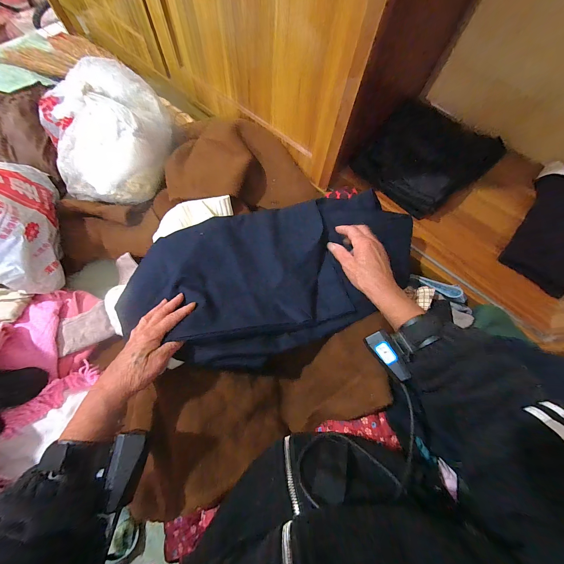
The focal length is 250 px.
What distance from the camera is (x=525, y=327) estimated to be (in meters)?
0.501

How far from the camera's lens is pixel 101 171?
508 mm

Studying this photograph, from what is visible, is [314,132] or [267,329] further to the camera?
[314,132]

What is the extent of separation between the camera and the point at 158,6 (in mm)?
535

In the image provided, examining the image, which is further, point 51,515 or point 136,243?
point 136,243

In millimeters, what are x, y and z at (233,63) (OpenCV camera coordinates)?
(-102, -464, 523)

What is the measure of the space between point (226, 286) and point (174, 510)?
0.308m

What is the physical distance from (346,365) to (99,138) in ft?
2.103

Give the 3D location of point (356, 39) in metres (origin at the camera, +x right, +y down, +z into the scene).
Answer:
(0.102, -0.331, 0.336)

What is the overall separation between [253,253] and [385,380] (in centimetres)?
29.6

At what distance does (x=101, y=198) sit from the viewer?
536 millimetres

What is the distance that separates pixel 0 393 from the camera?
389mm

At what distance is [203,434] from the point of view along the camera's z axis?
35.2 cm

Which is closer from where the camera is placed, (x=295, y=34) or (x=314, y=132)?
(x=295, y=34)

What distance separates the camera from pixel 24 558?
0.202m

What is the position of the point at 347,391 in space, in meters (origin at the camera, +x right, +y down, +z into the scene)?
(0.101, 0.170, 0.382)

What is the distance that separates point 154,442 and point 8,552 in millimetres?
162

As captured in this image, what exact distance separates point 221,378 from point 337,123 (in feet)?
1.601

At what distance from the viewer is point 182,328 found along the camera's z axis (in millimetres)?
358

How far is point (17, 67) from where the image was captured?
2.416 feet

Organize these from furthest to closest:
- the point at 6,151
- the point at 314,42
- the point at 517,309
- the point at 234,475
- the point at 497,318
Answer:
the point at 6,151 > the point at 517,309 > the point at 497,318 > the point at 314,42 > the point at 234,475

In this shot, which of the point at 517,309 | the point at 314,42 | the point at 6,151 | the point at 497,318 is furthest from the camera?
the point at 6,151

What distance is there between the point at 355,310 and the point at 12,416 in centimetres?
58.5
